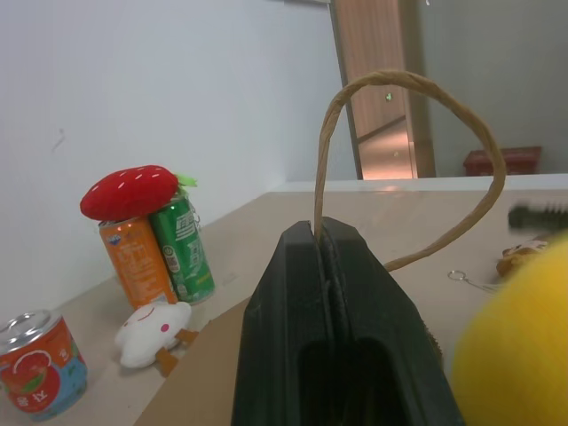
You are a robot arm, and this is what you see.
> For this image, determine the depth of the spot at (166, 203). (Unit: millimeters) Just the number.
430
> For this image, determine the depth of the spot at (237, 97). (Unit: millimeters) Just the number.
842
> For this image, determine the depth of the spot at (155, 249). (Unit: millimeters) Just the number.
433
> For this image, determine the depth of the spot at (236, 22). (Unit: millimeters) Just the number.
836
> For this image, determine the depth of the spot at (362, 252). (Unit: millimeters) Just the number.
74
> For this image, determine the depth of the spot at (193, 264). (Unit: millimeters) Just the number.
453
